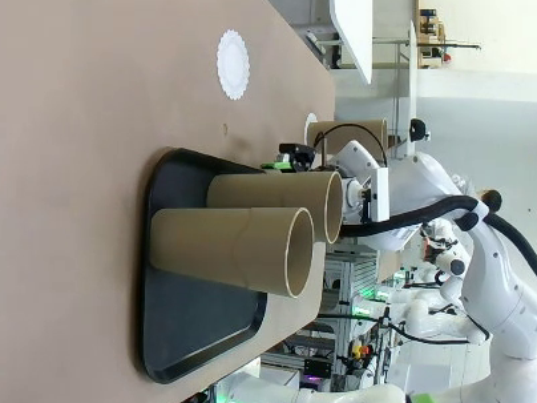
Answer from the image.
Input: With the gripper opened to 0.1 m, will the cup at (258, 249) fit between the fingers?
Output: Yes.
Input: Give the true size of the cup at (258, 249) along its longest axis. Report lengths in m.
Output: Approx. 0.166 m.
